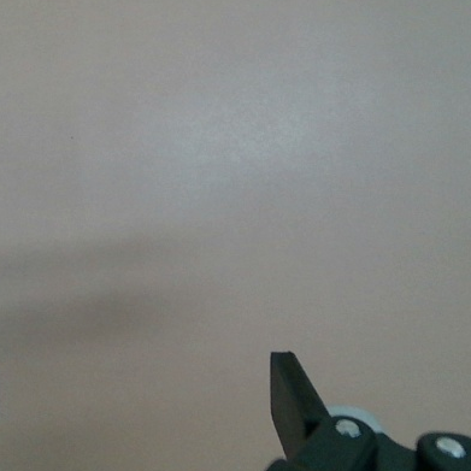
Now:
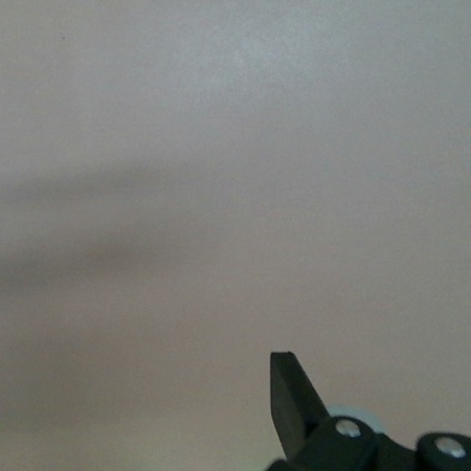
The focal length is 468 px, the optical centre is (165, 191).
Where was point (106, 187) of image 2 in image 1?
[108, 279]
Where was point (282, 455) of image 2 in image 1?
on the gripper
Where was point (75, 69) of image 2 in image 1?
[82, 166]
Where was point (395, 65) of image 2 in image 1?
[383, 165]
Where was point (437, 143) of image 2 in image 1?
[428, 238]
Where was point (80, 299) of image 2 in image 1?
[78, 394]
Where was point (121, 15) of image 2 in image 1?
[126, 118]
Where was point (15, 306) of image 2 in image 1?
[11, 401]
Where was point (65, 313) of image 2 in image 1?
[63, 409]
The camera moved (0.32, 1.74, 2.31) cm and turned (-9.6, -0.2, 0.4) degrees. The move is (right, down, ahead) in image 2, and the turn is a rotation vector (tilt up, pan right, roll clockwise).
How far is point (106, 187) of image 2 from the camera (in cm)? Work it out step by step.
Match in image 1: (108, 279)
Lens distortion: small
Corrected for the turn = (108, 279) rotated by (9.6, 0.2, -0.4) degrees = (111, 200)
Shift in y = 200 - 187 = 13 px
Pixels from centre = 200 - 191 = 9 px
Depth = (focal length * move down - pixels from centre * move ahead) / shift = (468 * 1.74 - 9 * 2.31) / 13 = (814.32 - 20.79) / 13 = 793.53 / 13 = 61.0 cm
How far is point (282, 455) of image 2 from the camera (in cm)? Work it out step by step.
Match in image 1: it moves with the camera, so can't triangulate
Estimated depth ≈ 65.4 cm
